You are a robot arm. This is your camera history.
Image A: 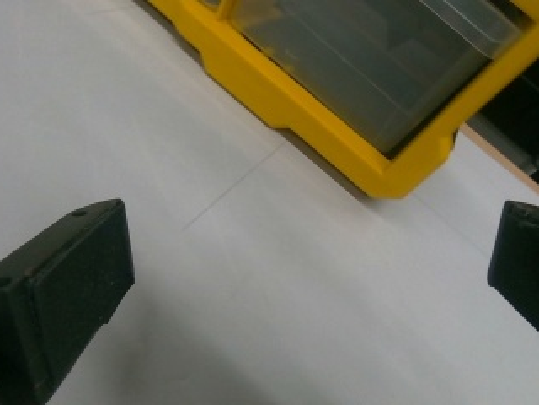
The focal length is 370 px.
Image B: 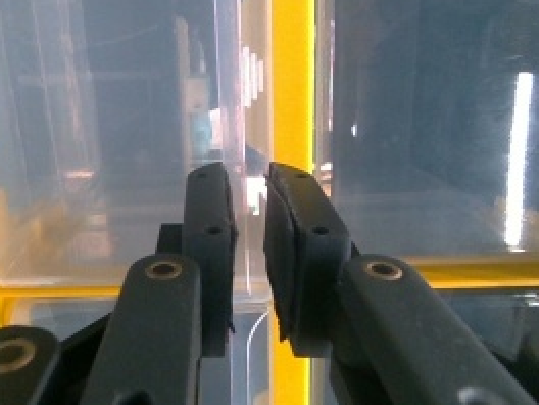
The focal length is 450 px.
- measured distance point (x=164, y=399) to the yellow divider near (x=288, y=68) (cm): 7.4
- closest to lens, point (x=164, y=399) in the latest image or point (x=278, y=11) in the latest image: point (x=164, y=399) in the latest image
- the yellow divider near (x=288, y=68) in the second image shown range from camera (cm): 9.9
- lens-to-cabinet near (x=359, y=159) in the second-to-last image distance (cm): 18.4
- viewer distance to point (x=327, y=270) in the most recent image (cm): 7.8
